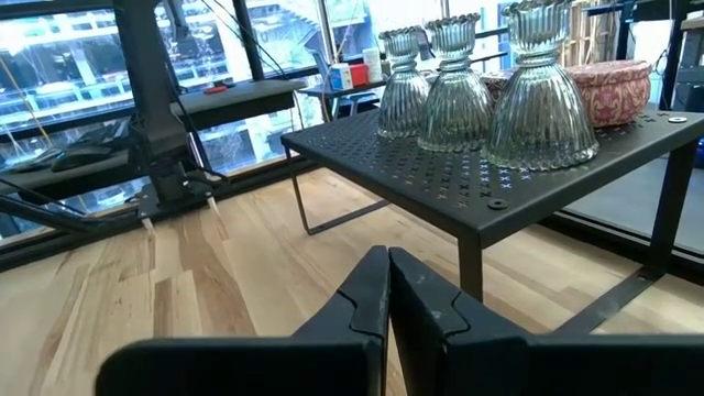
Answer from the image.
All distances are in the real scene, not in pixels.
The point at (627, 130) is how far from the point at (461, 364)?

roughly 0.263 m

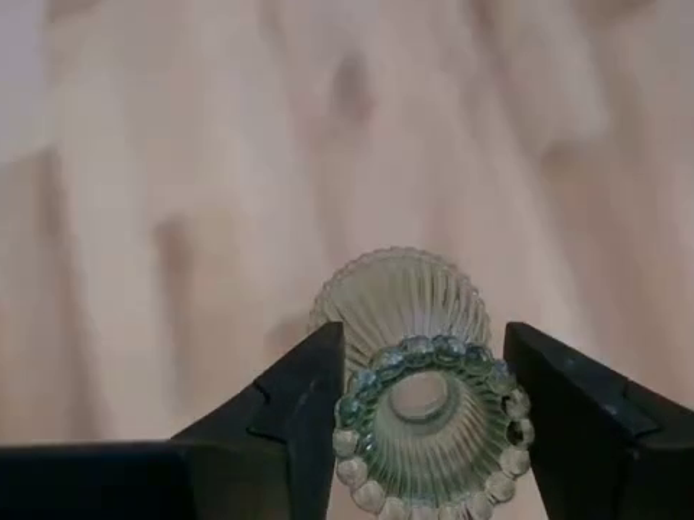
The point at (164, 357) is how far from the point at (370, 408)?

roughly 0.166 m

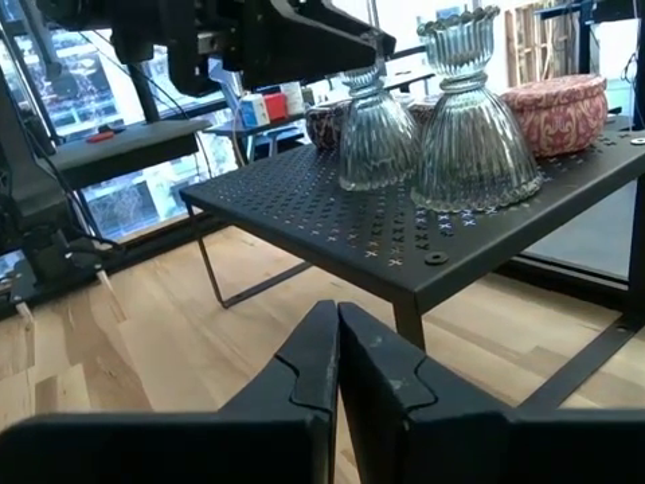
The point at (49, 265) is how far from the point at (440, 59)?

roughly 0.597 m

